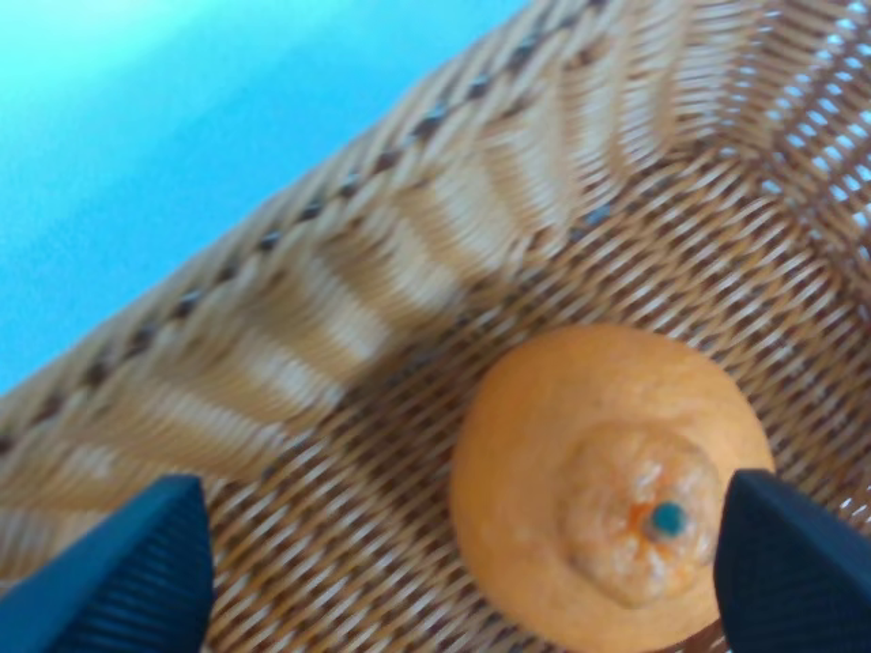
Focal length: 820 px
The separation between the fingertips and the orange @ <606, 476> measures 2.4 inches.
